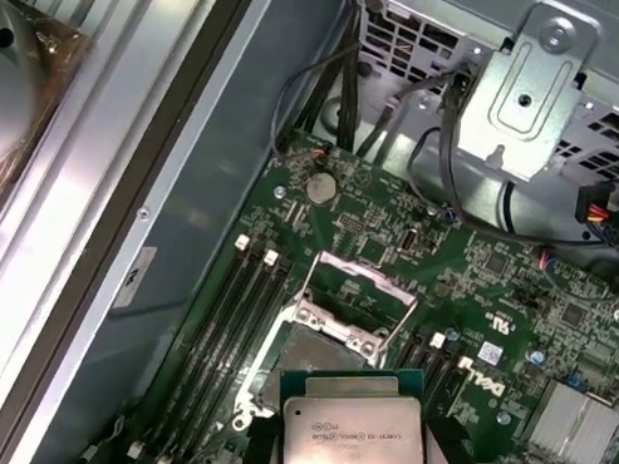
Between pixel (142,64) and pixel (231,44), the nearer to the camera turns out to be pixel (231,44).
Looking through the camera, the cpu cover at (364,287) is about 32.2 centimetres away.
Seen from the camera, of pixel (87,325) and pixel (490,428) the further one is pixel (490,428).
The image puts pixel (386,421) at a depth of 14.6 centimetres.
